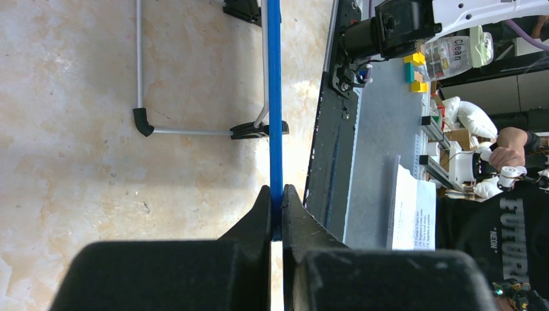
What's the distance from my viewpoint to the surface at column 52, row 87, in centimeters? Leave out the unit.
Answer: 20.4
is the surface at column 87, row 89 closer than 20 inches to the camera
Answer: Yes
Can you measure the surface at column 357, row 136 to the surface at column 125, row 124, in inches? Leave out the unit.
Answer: 16.5
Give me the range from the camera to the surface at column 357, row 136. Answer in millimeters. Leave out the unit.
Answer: 547
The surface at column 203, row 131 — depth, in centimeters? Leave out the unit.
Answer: 29.7
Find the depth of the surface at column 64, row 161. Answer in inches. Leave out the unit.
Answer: 8.2
